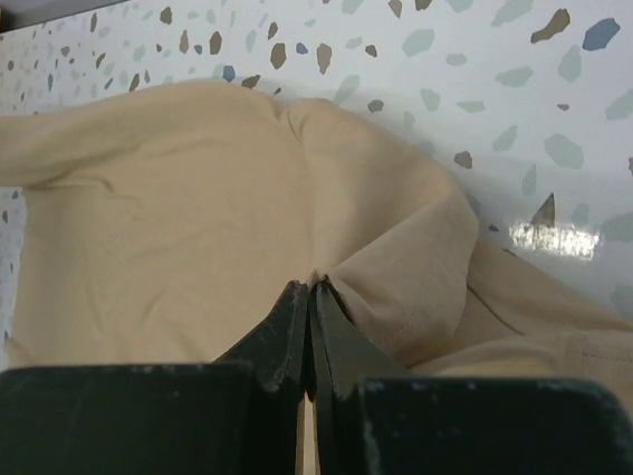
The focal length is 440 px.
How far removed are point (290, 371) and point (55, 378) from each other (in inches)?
1.83

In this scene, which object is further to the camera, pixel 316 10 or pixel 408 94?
pixel 316 10

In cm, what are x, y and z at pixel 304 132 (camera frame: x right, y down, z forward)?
(-0.8, -6.6, 27.5)

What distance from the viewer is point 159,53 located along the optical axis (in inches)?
15.47

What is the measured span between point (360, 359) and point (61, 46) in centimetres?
56.8

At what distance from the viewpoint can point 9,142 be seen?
1.418ft

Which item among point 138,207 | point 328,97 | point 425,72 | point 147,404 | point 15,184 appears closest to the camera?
point 147,404

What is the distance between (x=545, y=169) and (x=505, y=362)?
9.6cm

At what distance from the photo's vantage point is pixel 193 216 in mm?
358

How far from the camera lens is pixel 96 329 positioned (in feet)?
1.417

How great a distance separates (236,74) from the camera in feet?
1.108

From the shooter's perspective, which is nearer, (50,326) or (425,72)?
(425,72)

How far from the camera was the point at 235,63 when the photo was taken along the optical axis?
0.338m

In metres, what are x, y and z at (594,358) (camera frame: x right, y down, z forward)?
(0.122, 0.053, 0.192)

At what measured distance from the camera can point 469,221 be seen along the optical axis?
21.2 centimetres

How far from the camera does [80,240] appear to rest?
0.455 m

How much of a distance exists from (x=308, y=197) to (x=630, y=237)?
0.578 feet

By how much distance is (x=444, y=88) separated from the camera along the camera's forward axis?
24.5cm

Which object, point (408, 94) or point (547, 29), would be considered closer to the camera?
point (547, 29)

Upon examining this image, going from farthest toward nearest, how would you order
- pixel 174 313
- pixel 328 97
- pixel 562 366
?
pixel 174 313, pixel 328 97, pixel 562 366

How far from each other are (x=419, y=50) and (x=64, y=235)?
0.415 meters

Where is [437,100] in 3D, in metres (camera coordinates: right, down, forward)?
(0.068, -0.077, 0.247)

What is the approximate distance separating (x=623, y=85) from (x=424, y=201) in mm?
102
